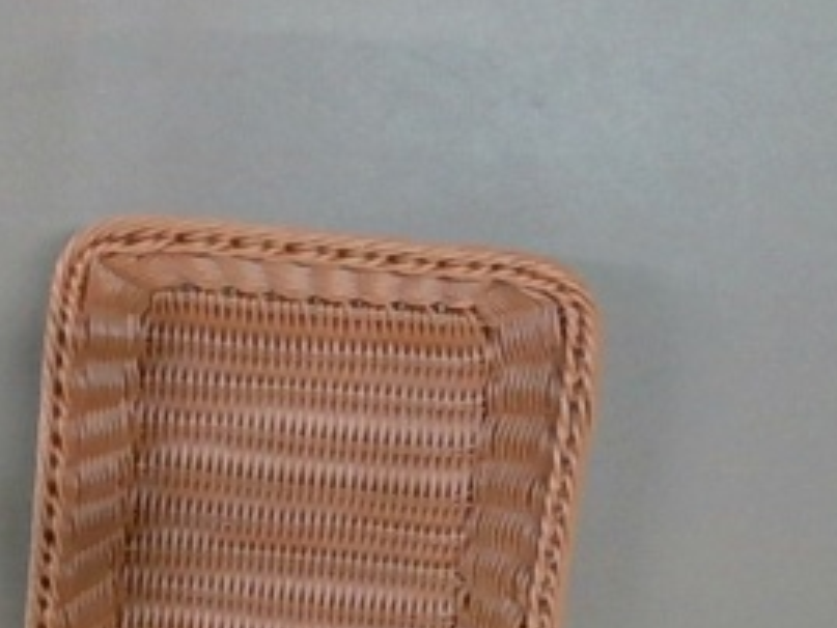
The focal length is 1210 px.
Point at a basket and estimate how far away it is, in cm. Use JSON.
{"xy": [312, 439], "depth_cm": 59.8}
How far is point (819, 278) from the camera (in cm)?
58.3
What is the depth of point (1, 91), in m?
0.586
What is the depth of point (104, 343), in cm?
56.9
